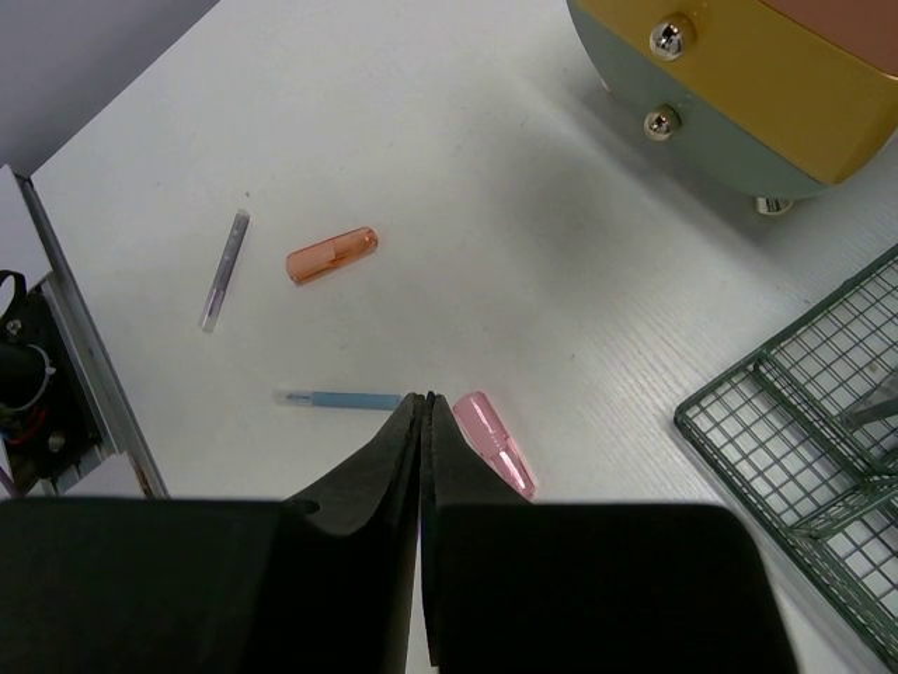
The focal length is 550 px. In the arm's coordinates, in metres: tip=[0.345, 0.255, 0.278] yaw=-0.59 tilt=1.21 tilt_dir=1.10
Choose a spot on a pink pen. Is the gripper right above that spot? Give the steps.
Pink pen: at (479, 420)
Going straight down, the gripper lands at: (547, 477)
Gap right in the picture ≈ -0.048 m
Gap up in the picture ≈ 0.040 m
Picture right, in the arm's axes = (cos(yaw), sin(yaw)) = (cos(-0.59), sin(-0.59)) = (0.831, -0.556)
Picture up, in the arm's axes = (-sin(yaw), cos(yaw)) = (0.556, 0.831)
Move = gap right × picture right + gap up × picture up = -0.048 × (0.831, -0.556) + 0.040 × (0.556, 0.831) = (-0.018, 0.060) m
Goal = tip + move = (0.345, 0.255) + (-0.018, 0.060) = (0.327, 0.315) m
Length of the move = √((-0.018)² + 0.060²) = 0.063 m
Lined up (within 0.02 m)? 0.063 ≥ 0.02, so no
